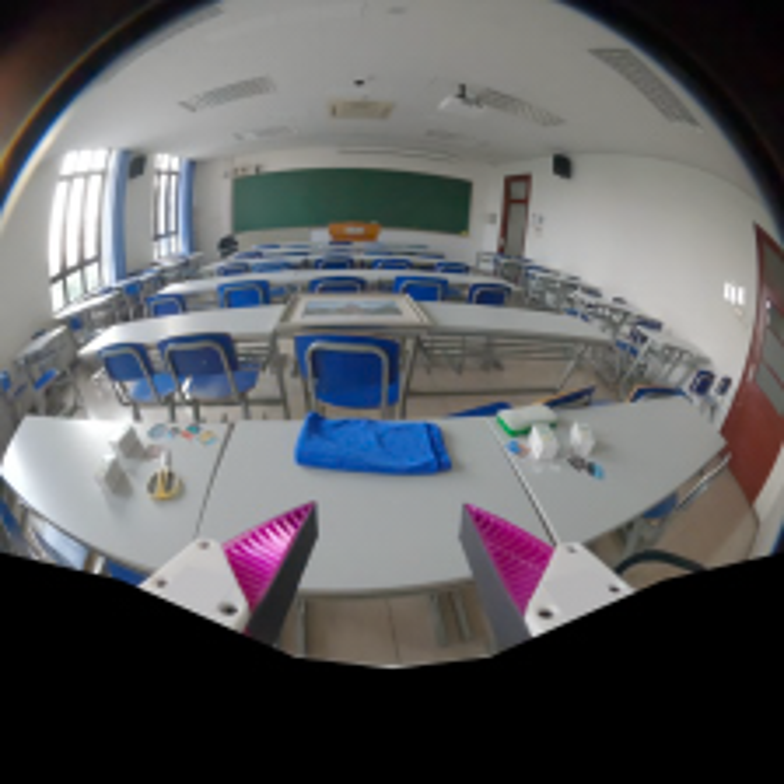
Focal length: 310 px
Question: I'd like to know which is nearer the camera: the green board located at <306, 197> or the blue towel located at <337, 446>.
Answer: the blue towel

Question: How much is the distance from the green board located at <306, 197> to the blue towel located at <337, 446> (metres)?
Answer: around 6.811 m

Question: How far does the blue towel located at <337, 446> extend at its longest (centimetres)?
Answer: around 29.6 cm

